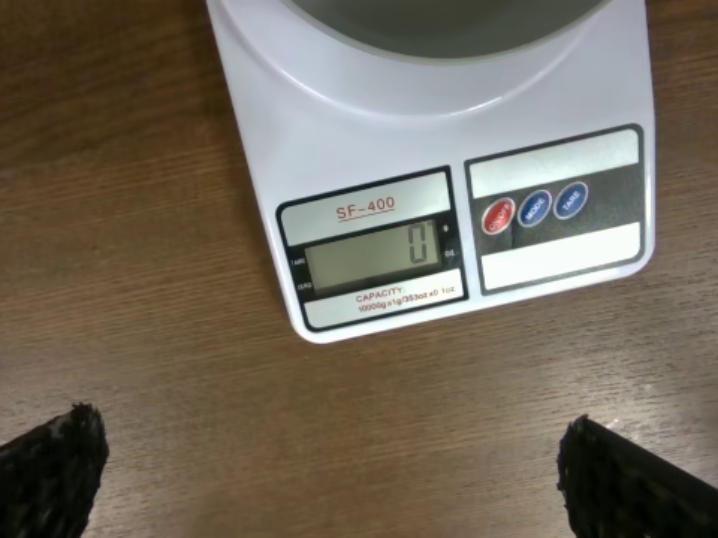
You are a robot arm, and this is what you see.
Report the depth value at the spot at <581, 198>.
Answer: 0.19 metres.
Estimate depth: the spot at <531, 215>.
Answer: 0.19 metres.
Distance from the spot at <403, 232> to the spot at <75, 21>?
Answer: 0.16 metres.
